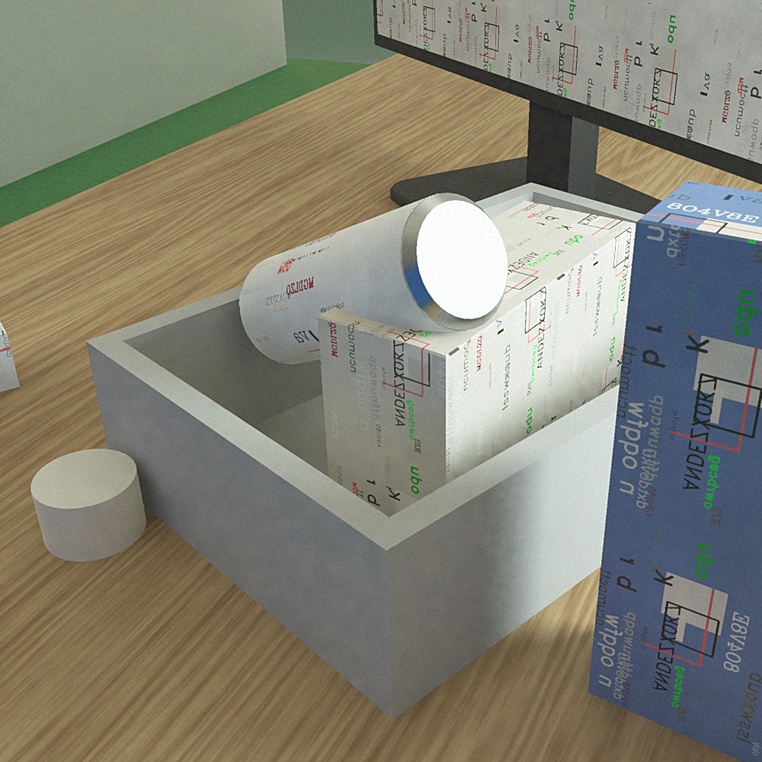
Input: is the camera less than 500 mm away from the monitor located at (596, 77)
Output: No
Input: What distance is pixel (531, 682) from the camera at? Tell me briefly.
Output: It's 352 mm away.
Input: 200 mm — is the can located at (380, 277) closer than that to the camera?
Output: No
Input: Depth of pixel (78, 443) from the viewer? Tell me briefly.
Output: Depth: 500 mm.
Input: In terms of distance to the camera, which is greater: pixel (635, 72) or the box located at (485, 374)? Tell me briefly.
Output: Pixel (635, 72) is the more distant one.
Input: Tell me how far it is between the cylinder located at (89, 504) and the monitor located at (596, 77). Tell me briefly.
Output: Looks like 445 mm.
Input: Which one is closer to the lens, the cylinder located at (89, 504) or pixel (322, 759), in this image? Tell me briefly.
Output: Pixel (322, 759) is closer to the camera.
Input: How far from the camera would you say pixel (314, 624) is? Tell me briefly.
Output: Approximately 360 mm.
